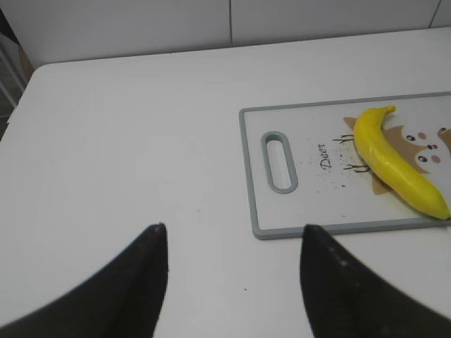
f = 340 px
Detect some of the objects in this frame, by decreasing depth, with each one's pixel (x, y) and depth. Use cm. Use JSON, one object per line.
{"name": "yellow banana", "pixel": [371, 144], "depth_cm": 45.4}
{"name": "white cutting board", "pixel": [326, 193], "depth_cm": 44.9}

